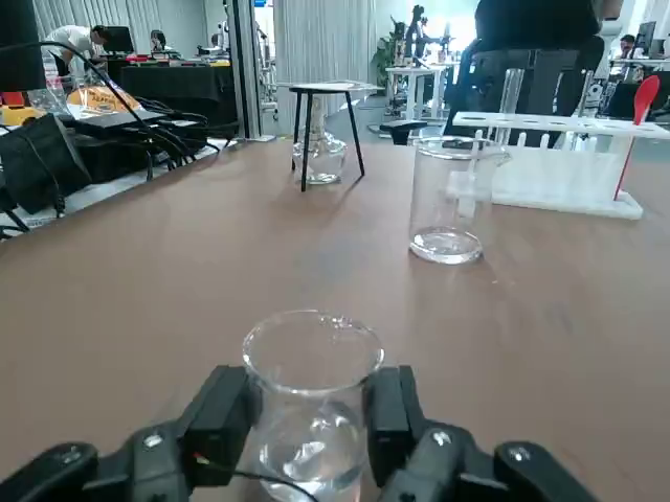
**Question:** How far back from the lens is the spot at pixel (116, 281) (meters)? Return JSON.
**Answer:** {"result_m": 0.334}

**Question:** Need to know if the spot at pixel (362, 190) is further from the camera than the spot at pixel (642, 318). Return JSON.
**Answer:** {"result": true}

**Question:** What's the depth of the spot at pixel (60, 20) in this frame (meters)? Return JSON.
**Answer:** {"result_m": 4.395}

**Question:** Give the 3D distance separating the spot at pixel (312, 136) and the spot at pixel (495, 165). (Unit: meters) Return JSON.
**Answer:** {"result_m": 0.286}

